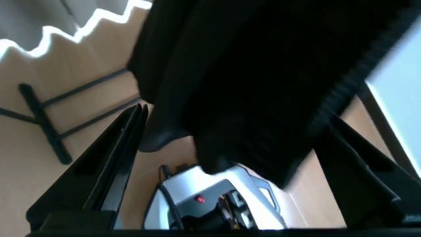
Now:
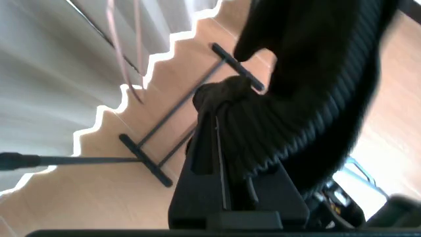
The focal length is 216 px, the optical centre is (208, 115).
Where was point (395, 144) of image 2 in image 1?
[306, 182]
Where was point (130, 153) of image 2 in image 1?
[27, 111]
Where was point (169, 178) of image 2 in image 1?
[69, 153]
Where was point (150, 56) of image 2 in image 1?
[97, 9]
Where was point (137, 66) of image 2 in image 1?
[75, 11]
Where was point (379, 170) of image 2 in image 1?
[286, 203]
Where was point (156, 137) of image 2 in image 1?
[70, 102]
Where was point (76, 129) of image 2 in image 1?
out of view
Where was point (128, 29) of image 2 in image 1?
out of view
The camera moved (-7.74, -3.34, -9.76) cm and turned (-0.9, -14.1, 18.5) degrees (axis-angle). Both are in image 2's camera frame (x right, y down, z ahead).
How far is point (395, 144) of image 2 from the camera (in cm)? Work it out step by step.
Match in image 1: (306, 182)
Lens distortion: small
Without the rotation = (306, 182) rotated by (0.9, 14.1, -18.5) degrees = (398, 140)
Disparity in y = 140 - 144 = -4 px, too small to triangulate
Depth ≈ 113.9 cm
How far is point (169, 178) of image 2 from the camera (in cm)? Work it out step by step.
Match in image 1: (69, 153)
Lens distortion: small
Without the rotation = (69, 153) rotated by (0.9, 14.1, -18.5) degrees = (150, 175)
Disparity in x = 150 - 169 = -19 px
Pixels from centre = 150 - 208 = -58 px
Depth = (focal length · move right - pixels from centre · move ahead) / disparity = (216 · (-7.74) - (-58) · (-9.76)) / (-19) = (-1671.84 - 566.08) / (-19) = -2237.92 / (-19) = 117.8 cm
